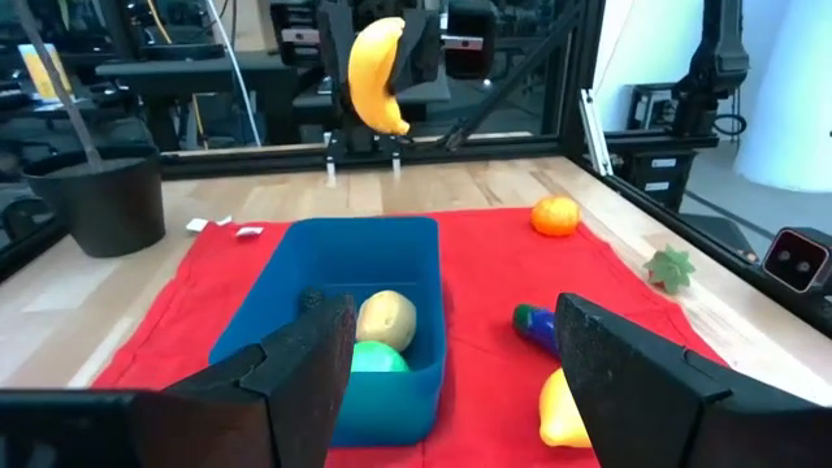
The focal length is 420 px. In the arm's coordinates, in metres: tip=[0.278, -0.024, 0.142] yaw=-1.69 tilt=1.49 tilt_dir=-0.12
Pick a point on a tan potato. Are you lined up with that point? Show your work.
Tan potato: pixel (385, 325)
Where the gripper would land if it went straight down: below the image
Gap right in the image ≈ -0.037 m
Gap up in the image ≈ 0.148 m
Image right, in the arm's axes = (cos(yaw), sin(yaw)) = (cos(-1.69), sin(-1.69)) = (-0.119, -0.993)
Image up, in the arm's axes = (-sin(yaw), cos(yaw)) = (0.993, -0.119)
Move = gap right * image right + gap up * image up = -0.037 * (-0.119, -0.993) + 0.148 * (0.993, -0.119) = (0.151, 0.019) m
Goal = tip + move = (0.278, -0.024) + (0.151, 0.019) = (0.429, -0.005) m
Distance to move = sqrt(0.151^2 + 0.019^2) = 0.152 m
Lined up (within 0.02 m)? 0.152 >= 0.02, so no
